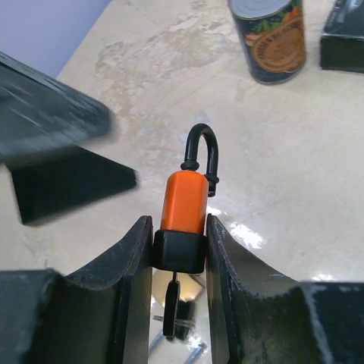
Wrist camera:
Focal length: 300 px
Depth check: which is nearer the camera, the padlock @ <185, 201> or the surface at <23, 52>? The padlock @ <185, 201>.
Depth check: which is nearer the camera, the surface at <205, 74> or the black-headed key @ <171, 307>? The black-headed key @ <171, 307>.
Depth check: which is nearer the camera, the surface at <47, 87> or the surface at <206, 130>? The surface at <47, 87>.
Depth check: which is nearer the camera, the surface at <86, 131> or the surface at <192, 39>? The surface at <86, 131>.
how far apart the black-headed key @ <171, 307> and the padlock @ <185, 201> 48 mm.
